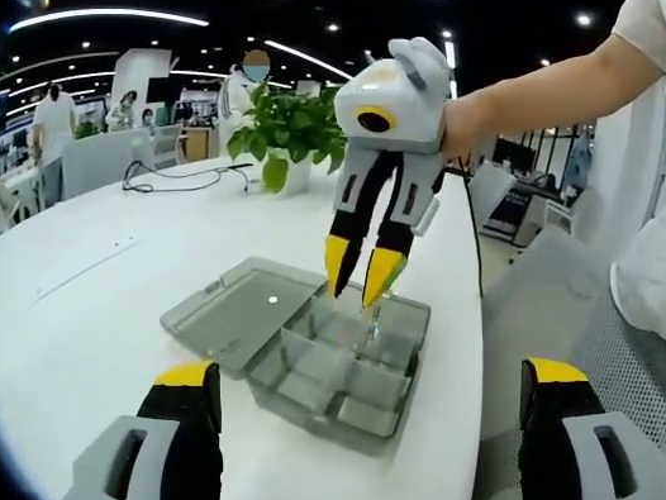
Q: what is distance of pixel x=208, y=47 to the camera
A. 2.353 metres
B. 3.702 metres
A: B
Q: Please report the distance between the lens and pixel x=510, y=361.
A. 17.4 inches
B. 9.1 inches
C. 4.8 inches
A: B
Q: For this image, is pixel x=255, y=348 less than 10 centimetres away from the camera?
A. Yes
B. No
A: B
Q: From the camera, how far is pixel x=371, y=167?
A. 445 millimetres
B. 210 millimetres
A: B
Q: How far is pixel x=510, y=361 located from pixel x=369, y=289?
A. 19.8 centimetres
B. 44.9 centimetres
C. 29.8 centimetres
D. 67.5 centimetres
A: A
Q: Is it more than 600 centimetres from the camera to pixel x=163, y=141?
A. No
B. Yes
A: A
